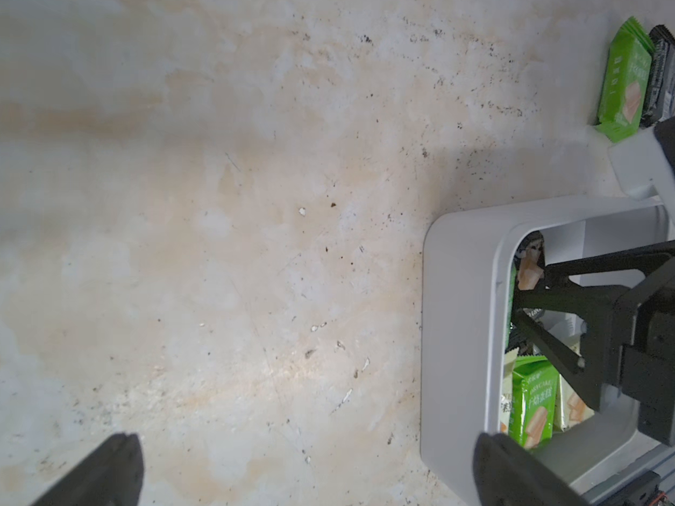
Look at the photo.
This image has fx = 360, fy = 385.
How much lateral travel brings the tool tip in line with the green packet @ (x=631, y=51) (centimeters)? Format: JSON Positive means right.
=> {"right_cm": 26.4}
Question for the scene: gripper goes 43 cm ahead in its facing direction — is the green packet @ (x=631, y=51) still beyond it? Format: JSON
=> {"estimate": false}
